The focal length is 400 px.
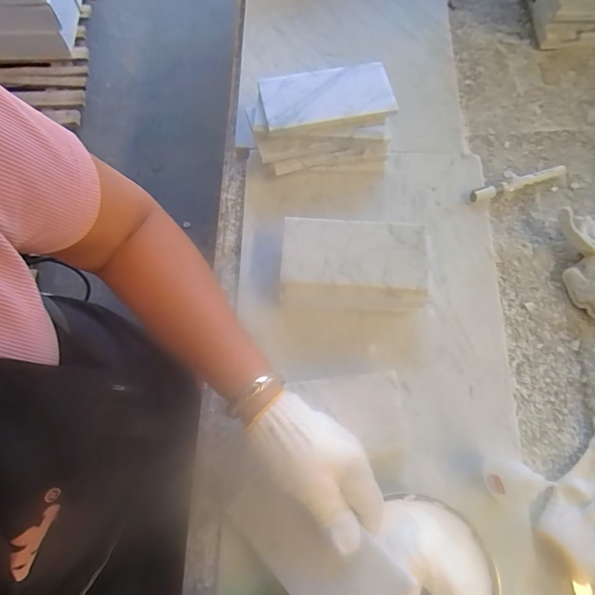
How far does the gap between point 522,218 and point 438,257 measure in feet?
0.43

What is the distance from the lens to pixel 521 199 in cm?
51.6

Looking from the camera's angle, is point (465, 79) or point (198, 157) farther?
point (198, 157)

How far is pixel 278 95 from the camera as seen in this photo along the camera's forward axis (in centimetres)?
47.9

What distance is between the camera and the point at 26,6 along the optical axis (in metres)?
1.21

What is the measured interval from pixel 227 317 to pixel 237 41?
0.46 m

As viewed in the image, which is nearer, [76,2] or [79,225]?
[79,225]

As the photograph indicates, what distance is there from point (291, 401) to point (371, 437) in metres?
0.11

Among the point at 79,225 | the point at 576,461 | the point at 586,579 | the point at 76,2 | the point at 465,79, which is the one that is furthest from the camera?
the point at 76,2

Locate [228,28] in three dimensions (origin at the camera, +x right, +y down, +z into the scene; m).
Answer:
(-0.229, -0.903, 1.510)

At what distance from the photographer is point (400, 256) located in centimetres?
42.1

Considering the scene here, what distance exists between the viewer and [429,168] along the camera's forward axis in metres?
0.52

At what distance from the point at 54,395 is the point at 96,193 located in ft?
0.46

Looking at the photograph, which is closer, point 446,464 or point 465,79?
point 446,464

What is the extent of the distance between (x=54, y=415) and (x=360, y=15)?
620mm

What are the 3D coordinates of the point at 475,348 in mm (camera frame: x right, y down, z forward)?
(200, 59, 439)

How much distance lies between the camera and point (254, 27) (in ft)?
1.97

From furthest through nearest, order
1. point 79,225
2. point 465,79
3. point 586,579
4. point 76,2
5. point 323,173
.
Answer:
point 76,2, point 465,79, point 323,173, point 586,579, point 79,225

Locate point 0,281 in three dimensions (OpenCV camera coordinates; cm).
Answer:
(-16.2, -0.7, 23.2)

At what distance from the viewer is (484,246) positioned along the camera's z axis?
0.49 m

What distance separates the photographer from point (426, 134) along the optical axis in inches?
21.29

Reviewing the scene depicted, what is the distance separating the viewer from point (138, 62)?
1481mm

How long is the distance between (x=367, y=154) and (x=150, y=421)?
40.4 cm
